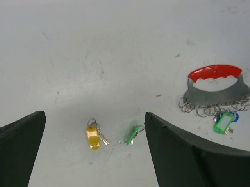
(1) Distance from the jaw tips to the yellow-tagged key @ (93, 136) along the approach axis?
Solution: The fingertips would draw even with the yellow-tagged key @ (93, 136) after a forward move of 65 millimetres.
